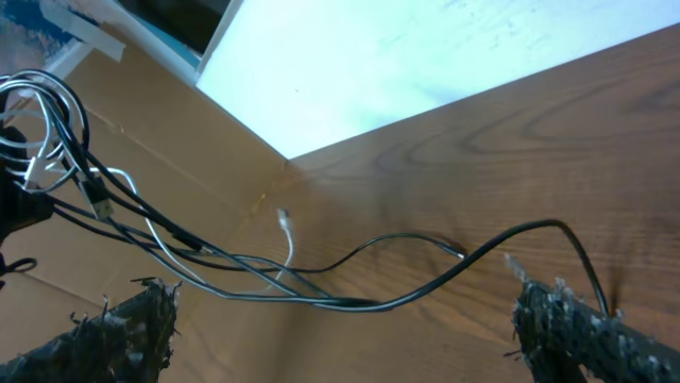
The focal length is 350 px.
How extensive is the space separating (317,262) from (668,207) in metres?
0.446

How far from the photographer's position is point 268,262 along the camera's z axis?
0.710 m

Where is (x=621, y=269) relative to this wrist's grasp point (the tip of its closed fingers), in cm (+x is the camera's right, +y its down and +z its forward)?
(20.8, 2.4, 15.4)

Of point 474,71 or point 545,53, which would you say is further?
point 474,71

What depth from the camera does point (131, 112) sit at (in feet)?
2.963

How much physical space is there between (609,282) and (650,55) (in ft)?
0.808

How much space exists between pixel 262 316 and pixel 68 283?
533 mm

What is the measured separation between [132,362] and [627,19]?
0.499 meters

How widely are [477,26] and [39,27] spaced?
992 mm

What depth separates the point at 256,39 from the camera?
2.251ft

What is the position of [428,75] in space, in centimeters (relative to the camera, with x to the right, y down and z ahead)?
(14.6, -18.2, 54.6)

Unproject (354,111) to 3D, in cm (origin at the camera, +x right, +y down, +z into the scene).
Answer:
(3.7, -16.4, 72.2)

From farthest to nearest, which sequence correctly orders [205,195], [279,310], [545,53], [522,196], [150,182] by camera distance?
[205,195] > [150,182] > [279,310] > [545,53] > [522,196]

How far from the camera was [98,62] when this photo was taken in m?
0.876

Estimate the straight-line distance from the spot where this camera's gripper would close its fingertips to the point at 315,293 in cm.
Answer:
44.9

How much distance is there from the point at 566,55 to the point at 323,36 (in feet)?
1.185

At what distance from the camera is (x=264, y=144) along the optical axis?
108.3 cm

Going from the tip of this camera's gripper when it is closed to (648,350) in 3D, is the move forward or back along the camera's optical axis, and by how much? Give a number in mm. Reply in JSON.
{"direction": "back", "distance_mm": 38}

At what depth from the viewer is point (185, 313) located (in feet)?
3.028

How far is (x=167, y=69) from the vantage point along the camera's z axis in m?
0.957

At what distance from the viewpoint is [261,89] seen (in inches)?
32.97

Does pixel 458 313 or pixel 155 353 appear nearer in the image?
pixel 155 353

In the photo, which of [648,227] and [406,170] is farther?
[406,170]

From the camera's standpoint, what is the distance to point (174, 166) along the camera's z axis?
944 mm

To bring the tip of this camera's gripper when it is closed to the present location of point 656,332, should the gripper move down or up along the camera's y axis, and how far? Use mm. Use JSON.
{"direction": "down", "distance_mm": 55}

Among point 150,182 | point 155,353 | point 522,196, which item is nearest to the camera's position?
point 155,353

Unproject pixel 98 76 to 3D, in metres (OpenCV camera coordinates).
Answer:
(-0.610, -0.290, 0.873)
